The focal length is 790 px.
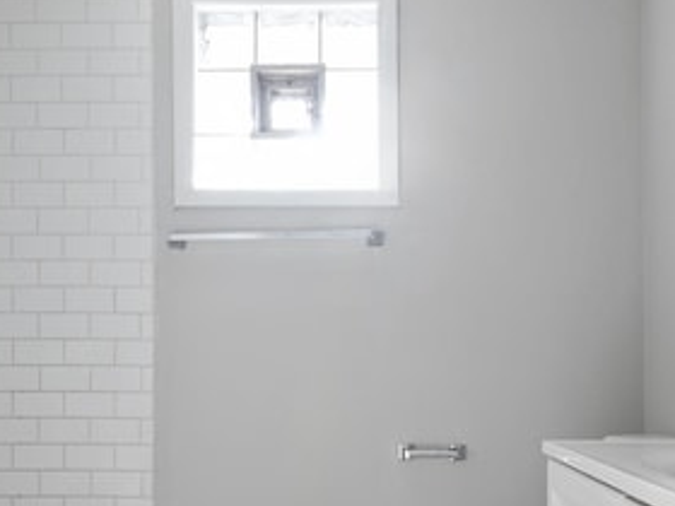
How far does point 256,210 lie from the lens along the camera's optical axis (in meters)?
2.54

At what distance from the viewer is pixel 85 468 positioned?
2.49 meters

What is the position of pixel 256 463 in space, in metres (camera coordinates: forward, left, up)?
(2.44, 0.25, -0.67)

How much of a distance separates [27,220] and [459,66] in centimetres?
145

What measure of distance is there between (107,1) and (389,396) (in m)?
1.54

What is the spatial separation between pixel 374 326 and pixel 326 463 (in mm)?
460

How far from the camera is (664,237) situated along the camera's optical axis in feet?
7.38

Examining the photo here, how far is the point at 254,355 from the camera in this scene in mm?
2488

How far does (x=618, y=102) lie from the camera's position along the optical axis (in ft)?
8.22

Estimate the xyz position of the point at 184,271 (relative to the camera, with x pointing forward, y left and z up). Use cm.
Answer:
(254, 48, -7)

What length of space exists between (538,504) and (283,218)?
121 centimetres

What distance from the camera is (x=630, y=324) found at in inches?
95.0

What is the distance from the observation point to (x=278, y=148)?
8.73ft

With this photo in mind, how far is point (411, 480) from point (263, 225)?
93 cm

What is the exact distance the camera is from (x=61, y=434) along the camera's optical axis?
98.8 inches

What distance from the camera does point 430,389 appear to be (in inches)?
95.6

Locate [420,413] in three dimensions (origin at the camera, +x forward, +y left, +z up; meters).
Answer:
(2.42, -0.26, -0.51)

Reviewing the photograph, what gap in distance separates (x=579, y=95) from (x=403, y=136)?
57 cm
